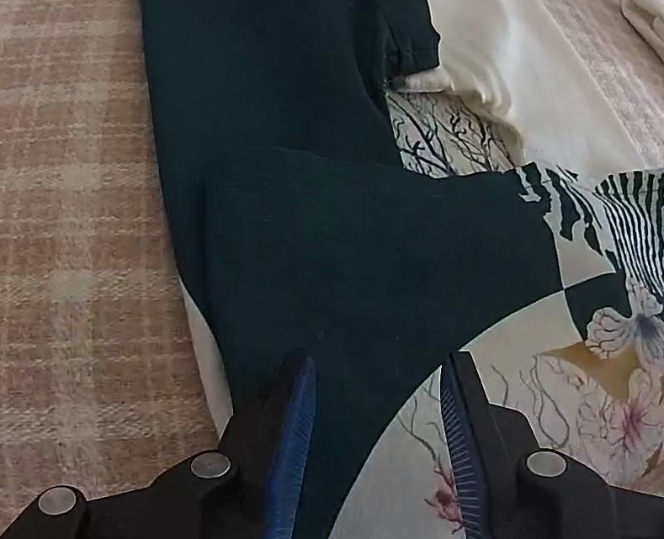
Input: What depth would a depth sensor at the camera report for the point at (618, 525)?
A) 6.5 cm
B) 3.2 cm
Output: A) 6.5 cm
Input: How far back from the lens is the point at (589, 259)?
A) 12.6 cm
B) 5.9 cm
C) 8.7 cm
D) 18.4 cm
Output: D) 18.4 cm
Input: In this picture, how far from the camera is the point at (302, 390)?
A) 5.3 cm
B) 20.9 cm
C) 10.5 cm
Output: C) 10.5 cm
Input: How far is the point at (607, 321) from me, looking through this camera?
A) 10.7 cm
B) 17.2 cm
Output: B) 17.2 cm
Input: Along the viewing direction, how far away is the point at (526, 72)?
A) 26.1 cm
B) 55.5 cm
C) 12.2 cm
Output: A) 26.1 cm
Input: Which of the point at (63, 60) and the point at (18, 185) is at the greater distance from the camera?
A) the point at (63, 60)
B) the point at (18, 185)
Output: A) the point at (63, 60)
